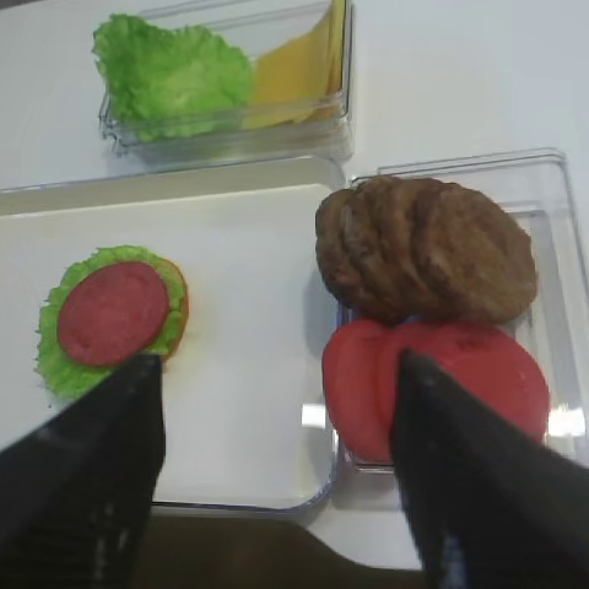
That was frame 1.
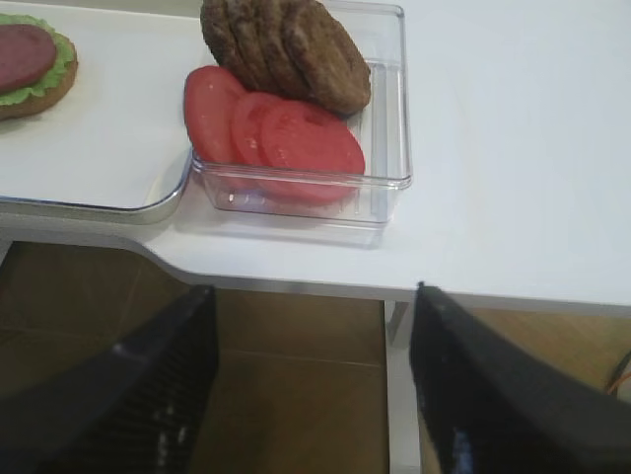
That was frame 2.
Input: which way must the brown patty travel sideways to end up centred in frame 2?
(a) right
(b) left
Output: a
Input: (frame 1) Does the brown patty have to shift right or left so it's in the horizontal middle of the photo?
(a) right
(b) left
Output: b
